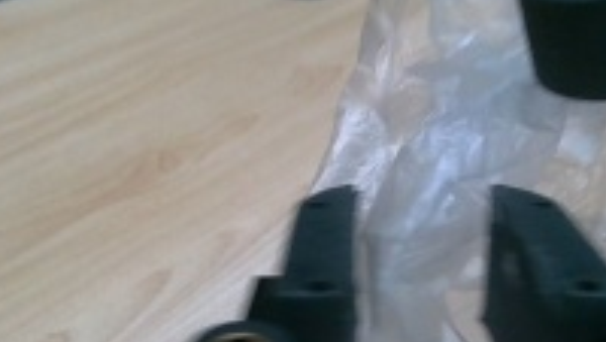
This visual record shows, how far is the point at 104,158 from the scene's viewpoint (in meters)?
0.351

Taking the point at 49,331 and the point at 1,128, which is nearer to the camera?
the point at 49,331

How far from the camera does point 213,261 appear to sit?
1.017 feet

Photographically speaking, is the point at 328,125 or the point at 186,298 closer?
the point at 186,298

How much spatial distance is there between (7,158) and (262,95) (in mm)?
139

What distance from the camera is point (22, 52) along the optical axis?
0.404m

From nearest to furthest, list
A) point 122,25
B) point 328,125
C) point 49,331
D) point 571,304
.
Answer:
1. point 571,304
2. point 49,331
3. point 328,125
4. point 122,25

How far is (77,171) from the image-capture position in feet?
1.126

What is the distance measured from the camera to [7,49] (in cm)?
40.5

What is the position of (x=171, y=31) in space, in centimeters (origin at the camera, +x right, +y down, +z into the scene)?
(-8.2, -8.7, 42.6)

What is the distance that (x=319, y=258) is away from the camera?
0.276 ft

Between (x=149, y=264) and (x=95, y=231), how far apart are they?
0.033 m

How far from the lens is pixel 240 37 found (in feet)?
1.397

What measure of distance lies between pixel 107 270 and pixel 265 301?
24.3 cm

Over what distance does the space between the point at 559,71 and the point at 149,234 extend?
0.816 ft

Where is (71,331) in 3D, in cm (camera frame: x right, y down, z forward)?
(-9.8, 6.8, 28.3)

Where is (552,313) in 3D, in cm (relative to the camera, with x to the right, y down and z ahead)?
(2.9, 1.6, 7.3)

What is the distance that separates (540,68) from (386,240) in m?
0.040

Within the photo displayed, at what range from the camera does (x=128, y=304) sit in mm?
293

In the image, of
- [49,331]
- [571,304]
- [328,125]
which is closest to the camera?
[571,304]

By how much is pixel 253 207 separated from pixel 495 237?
0.795 ft

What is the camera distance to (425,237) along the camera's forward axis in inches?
4.76

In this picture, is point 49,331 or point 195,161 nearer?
point 49,331
